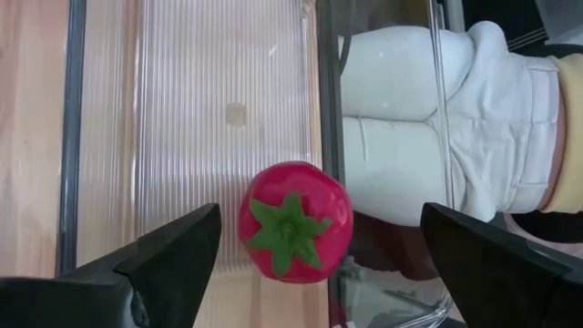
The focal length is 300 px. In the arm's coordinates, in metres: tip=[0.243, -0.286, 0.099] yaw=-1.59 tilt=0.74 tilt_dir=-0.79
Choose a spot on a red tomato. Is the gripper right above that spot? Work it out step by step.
Red tomato: at (295, 221)
Where the gripper would land: (276, 217)
Error right in the image ~ 0.009 m
Error up in the image ~ -0.002 m
Image right, in the arm's axes = (cos(yaw), sin(yaw)) = (cos(-1.59), sin(-1.59)) = (-0.019, -1.000)
Image up, in the arm's axes = (-sin(yaw), cos(yaw)) = (1.000, -0.019)
Move = error right * image right + error up * image up = 0.009 * (-0.019, -1.000) + (-0.002) * (1.000, -0.019) = (-0.002, -0.009) m
Target = tip + move = (0.243, -0.286) + (-0.002, -0.009) = (0.241, -0.295) m
Distance to move = sqrt((-0.002)**2 + (-0.009)**2) = 0.009 m
Lined up (within 0.02 m)? 0.009 < 0.02, so yes
